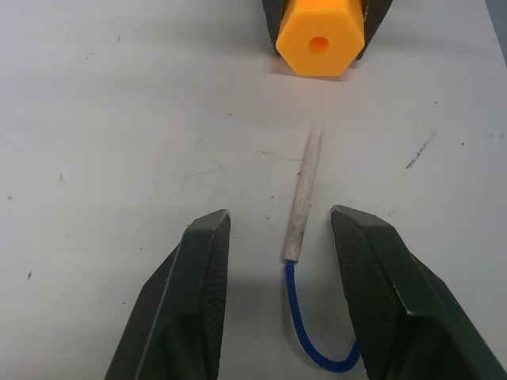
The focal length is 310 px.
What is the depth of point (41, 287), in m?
0.10
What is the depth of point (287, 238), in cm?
10.2
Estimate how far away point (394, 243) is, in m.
0.07
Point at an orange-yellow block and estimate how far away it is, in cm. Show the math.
Location: (321, 36)
Endpoints: (278, 38), (364, 38)
Size in the image = 364 - 278 = 86 px
Real size: about 3.0 cm
Depth = focal length * real size / size in the image = 310 * 3.0 / 86 = 10.8 cm
